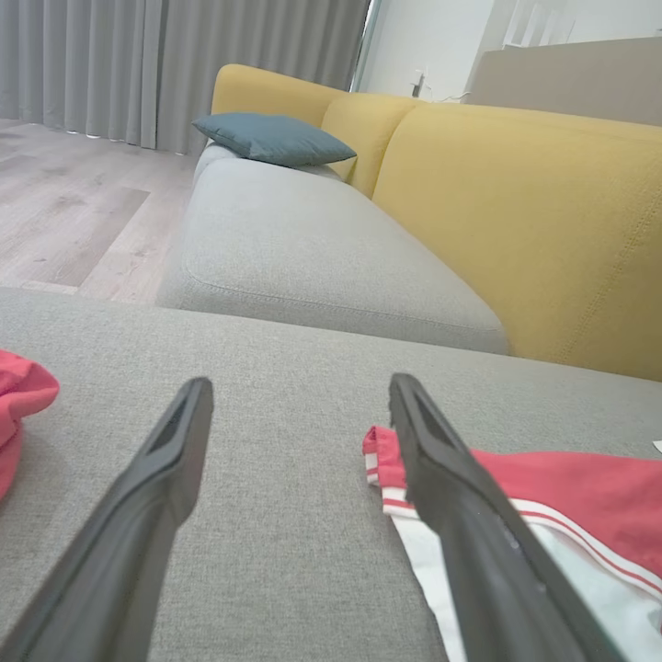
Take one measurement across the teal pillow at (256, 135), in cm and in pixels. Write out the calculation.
Physical size ≈ 64.7 cm
Endpoints: (193, 123), (355, 155)
Apparent size = √((355 - 193)² + (155 - 123)²) = 165 px
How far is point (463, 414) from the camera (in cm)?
36.9
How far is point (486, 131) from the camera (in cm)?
98.6
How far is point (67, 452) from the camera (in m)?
0.251
